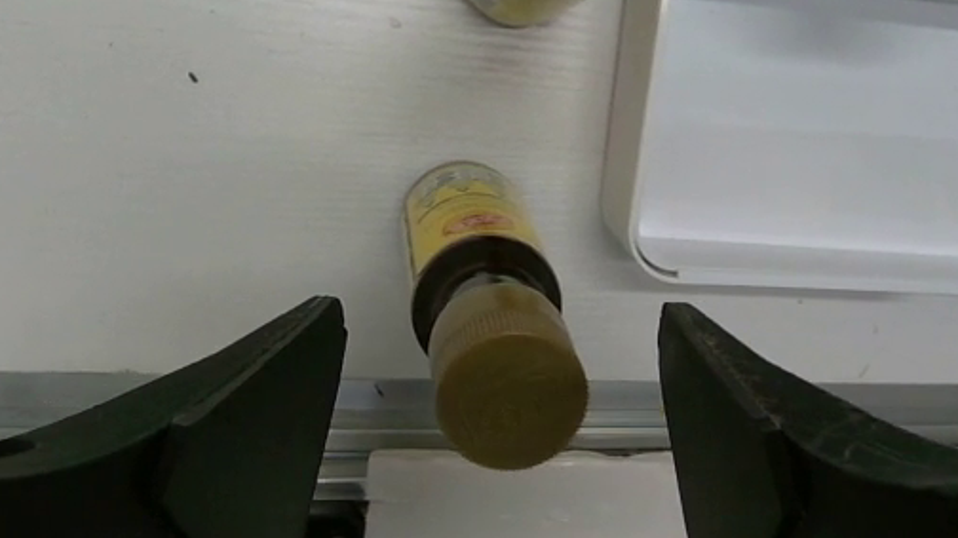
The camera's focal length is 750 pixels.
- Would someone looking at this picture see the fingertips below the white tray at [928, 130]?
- Yes.
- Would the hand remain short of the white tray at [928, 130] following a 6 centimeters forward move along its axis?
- Yes
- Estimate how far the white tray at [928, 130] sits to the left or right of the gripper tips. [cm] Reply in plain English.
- For the fingers to line up with the white tray at [928, 130], the hand should shift 16.4 centimeters right.
